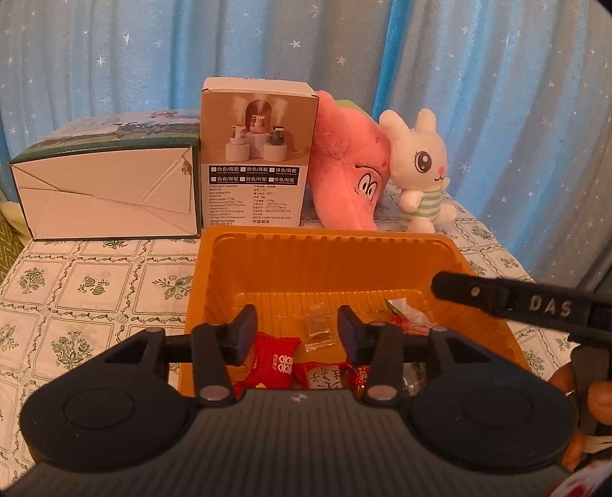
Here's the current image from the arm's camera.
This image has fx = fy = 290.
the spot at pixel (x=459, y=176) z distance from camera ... 66.2 cm
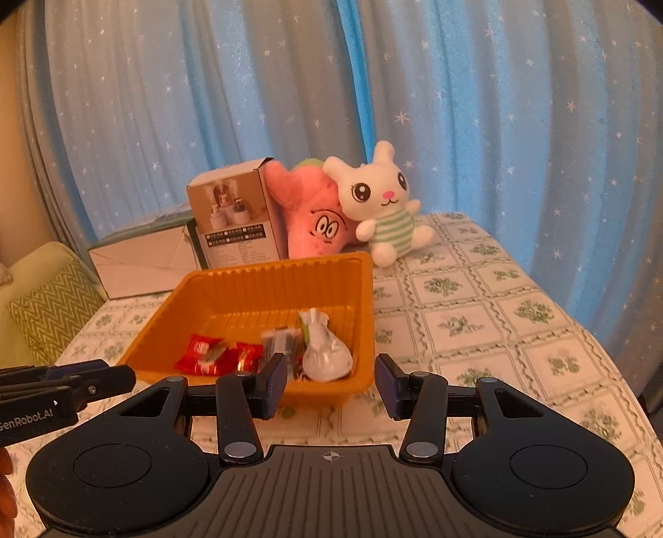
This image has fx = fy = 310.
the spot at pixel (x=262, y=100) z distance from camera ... 64.9 cm
